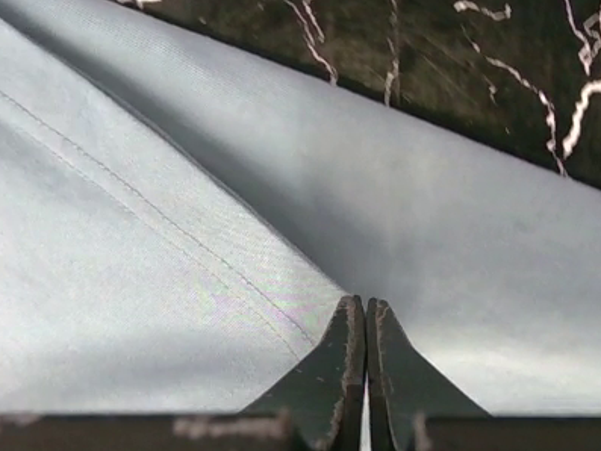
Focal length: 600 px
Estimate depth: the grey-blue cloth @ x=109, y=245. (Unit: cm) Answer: 20.0 centimetres
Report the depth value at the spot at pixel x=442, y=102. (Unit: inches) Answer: 5.9 inches
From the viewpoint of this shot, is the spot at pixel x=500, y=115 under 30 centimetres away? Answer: yes
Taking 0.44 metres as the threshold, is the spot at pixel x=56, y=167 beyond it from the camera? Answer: no
